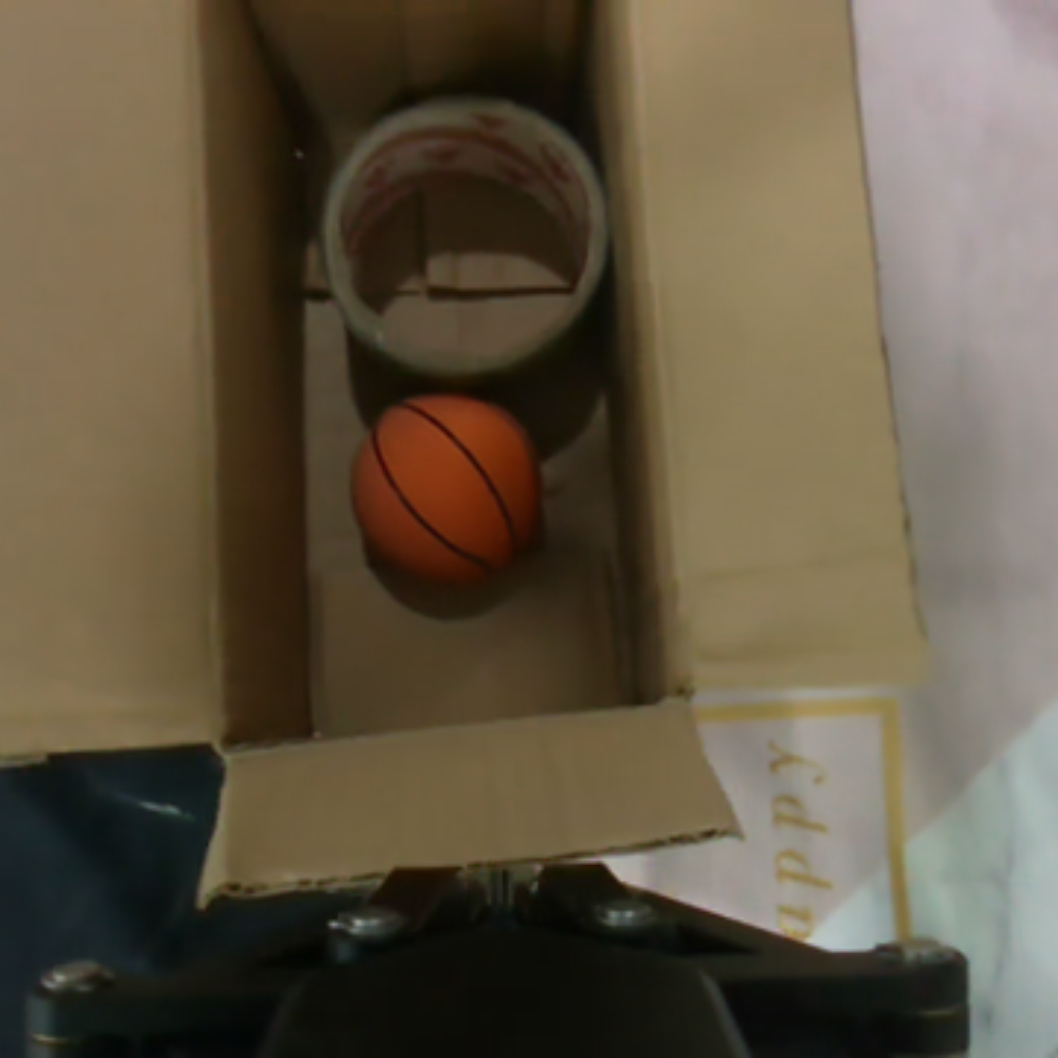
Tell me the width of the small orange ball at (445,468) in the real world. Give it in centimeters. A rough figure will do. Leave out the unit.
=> 6
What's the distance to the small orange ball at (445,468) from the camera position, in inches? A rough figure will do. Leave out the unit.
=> 15
